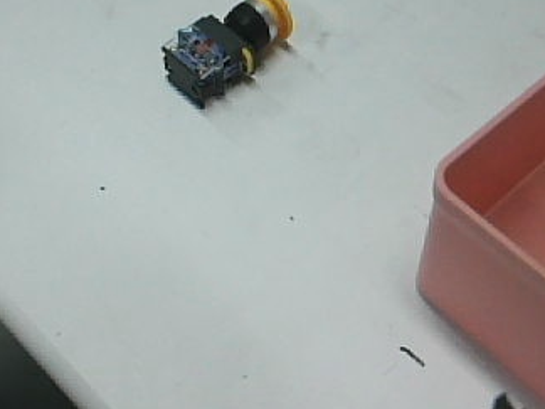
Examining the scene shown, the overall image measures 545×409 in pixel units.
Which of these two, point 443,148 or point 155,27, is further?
point 155,27

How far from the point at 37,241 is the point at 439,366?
22.3 centimetres

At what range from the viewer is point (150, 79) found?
511mm

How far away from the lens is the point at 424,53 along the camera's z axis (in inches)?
21.07

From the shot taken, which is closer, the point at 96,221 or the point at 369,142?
the point at 96,221

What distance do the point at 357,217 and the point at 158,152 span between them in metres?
0.121

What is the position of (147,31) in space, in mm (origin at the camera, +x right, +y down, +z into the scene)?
(-79, -108, 532)

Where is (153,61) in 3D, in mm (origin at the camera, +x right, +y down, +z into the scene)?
(-73, -87, 519)

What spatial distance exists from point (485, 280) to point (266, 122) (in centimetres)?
18.2

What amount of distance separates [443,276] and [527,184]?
109 millimetres

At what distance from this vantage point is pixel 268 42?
50.9cm

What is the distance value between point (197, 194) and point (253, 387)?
0.119 meters

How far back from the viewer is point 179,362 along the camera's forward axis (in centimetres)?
41.5

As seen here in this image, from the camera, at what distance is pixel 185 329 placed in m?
0.425

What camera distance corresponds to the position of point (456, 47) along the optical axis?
53.8cm

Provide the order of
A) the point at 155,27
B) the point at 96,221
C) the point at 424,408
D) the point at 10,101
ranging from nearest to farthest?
1. the point at 424,408
2. the point at 96,221
3. the point at 10,101
4. the point at 155,27

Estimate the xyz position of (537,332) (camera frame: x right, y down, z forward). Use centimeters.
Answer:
(11.9, 5.7, 36.8)

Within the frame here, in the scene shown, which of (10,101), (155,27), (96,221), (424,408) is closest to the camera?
(424,408)

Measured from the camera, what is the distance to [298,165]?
484mm

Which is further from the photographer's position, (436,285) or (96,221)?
(96,221)

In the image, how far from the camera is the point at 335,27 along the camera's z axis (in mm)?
543

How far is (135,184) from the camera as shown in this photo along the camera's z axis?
471 millimetres

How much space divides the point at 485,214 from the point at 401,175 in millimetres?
53
